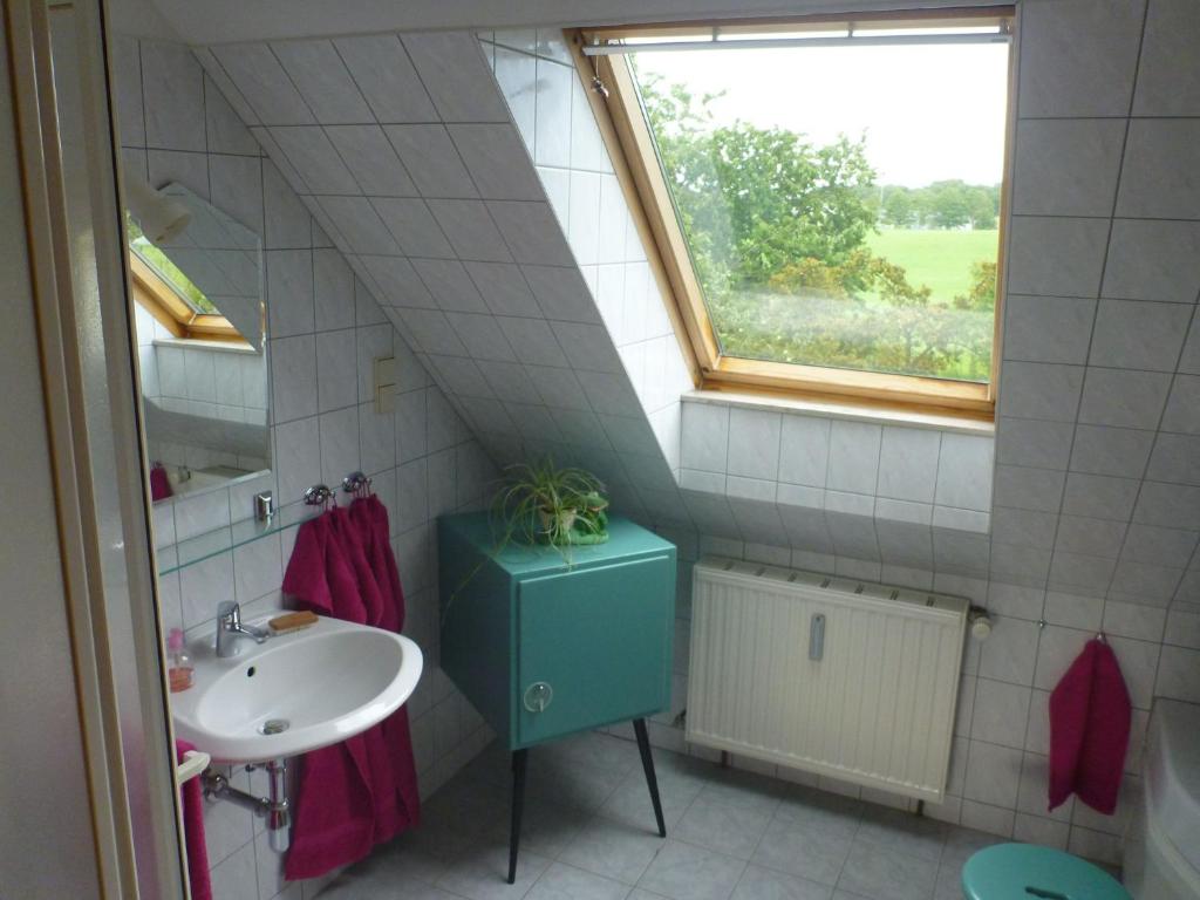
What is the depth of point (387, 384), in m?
2.564
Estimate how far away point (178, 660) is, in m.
1.988
